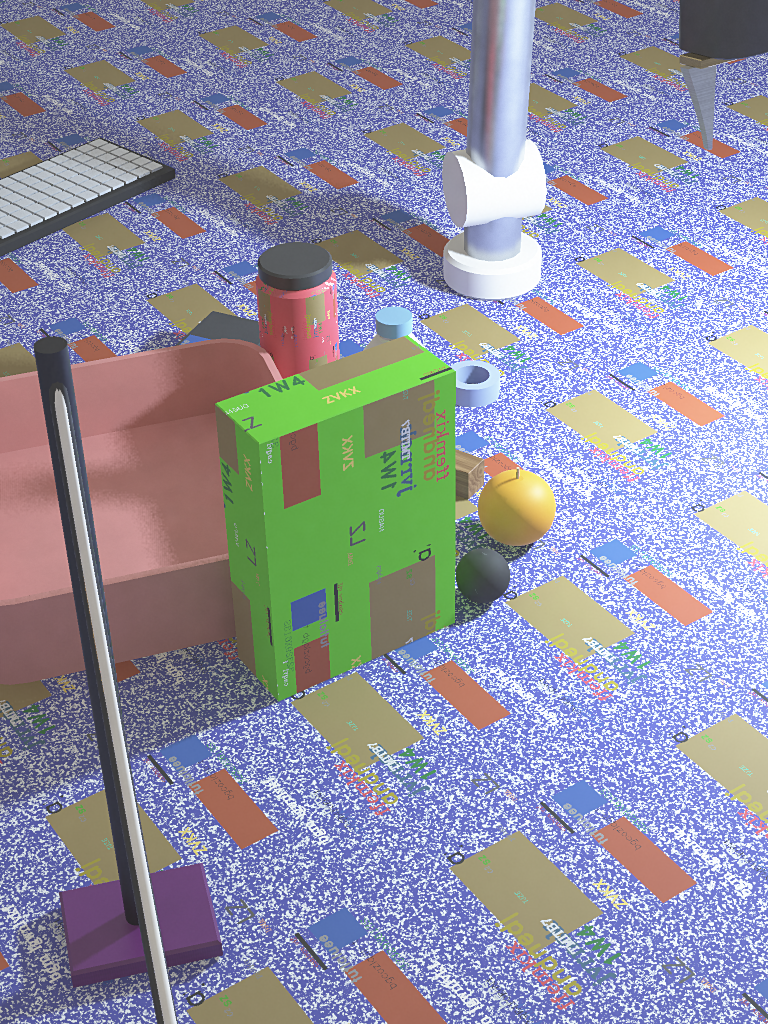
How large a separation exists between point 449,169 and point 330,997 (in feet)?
2.999

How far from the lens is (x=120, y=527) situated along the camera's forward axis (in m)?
1.469

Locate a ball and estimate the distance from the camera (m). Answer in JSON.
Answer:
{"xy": [482, 575], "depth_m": 1.356}

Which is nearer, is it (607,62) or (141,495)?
(141,495)

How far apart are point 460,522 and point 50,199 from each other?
2.366 feet

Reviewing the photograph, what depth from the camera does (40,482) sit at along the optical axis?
1.524 meters

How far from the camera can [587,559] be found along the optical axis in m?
1.426

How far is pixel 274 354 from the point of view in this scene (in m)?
1.555

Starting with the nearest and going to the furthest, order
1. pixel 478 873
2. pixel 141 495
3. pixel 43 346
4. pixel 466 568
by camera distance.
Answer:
pixel 43 346, pixel 478 873, pixel 466 568, pixel 141 495

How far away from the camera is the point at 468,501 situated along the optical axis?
1.493 m

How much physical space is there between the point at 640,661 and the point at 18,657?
462 millimetres

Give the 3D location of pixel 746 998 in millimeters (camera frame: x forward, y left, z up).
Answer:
(1074, -220, -296)

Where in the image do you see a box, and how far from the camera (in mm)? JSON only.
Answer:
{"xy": [340, 512], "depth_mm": 1235}

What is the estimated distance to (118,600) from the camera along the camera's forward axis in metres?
1.303

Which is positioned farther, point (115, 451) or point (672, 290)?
point (672, 290)

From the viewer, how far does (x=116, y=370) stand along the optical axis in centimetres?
155.0

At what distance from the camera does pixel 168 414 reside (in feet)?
5.224

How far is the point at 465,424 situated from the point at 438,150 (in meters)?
0.575

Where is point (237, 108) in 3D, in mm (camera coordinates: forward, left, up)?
(2160, 179, 493)
